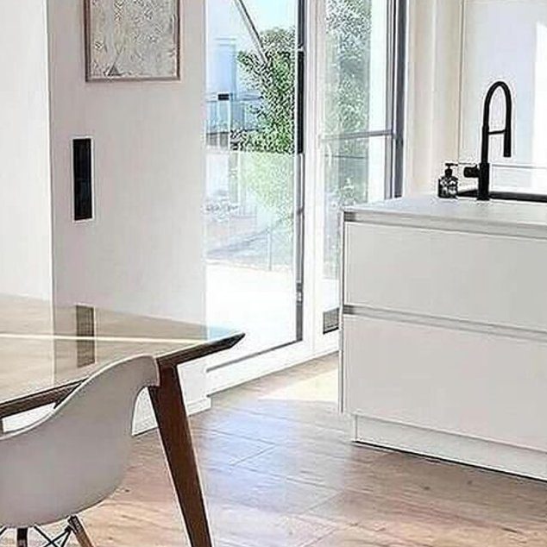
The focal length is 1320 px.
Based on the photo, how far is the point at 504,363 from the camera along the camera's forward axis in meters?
4.52

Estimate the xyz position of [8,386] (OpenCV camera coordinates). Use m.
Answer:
(-0.58, 0.24, 2.88)

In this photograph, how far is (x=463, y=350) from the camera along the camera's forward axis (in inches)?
181

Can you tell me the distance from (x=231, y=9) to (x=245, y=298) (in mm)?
1286

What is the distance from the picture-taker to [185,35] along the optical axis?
515cm

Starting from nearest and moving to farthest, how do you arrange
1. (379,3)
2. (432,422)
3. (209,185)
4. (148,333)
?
(148,333) < (432,422) < (209,185) < (379,3)

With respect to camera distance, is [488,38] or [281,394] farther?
[488,38]

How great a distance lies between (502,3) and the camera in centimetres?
673

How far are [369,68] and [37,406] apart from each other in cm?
414

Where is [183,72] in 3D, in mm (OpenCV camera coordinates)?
(-354, -793, 5158)

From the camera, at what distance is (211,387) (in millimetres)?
5712

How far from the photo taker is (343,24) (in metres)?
6.36

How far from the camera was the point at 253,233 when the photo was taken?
591 centimetres

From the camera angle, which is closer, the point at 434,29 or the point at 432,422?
the point at 432,422

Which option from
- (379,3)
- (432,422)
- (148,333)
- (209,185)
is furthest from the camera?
(379,3)

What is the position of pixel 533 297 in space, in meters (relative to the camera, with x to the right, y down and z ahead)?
(0.88, 0.08, 4.42)

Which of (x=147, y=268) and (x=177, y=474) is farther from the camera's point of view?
(x=147, y=268)

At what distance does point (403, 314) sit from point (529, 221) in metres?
0.59

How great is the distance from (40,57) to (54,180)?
0.44 m

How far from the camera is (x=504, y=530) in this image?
162 inches

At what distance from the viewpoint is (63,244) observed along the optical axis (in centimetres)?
475

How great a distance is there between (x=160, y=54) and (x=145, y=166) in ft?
1.41

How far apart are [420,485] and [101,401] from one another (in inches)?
75.6
